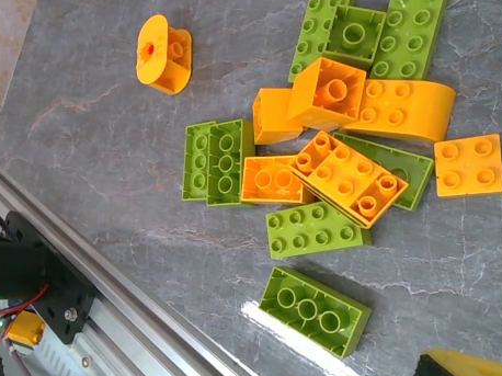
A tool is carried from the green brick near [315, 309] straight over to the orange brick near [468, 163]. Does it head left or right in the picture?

right

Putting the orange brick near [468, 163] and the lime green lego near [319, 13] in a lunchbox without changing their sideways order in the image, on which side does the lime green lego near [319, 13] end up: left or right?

left

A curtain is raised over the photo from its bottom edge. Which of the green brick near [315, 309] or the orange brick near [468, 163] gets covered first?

the green brick

